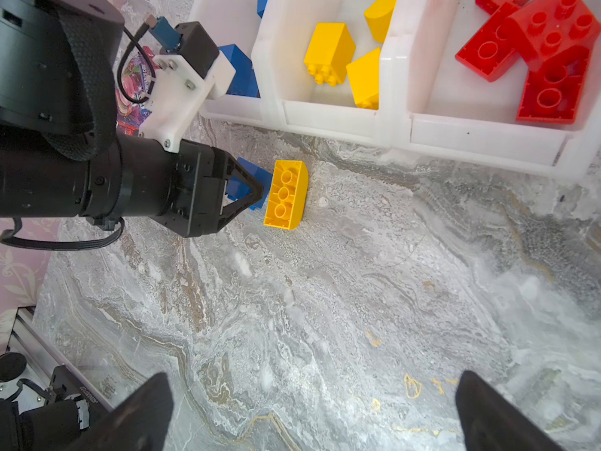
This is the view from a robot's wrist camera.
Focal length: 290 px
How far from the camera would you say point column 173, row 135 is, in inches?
8.7 in

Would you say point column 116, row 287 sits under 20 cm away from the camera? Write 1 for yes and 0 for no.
0

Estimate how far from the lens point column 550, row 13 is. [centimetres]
18.1 cm

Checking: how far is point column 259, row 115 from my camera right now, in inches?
11.8 in

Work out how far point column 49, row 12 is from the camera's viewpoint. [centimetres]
12.5 cm

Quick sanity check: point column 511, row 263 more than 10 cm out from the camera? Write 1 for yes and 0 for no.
1

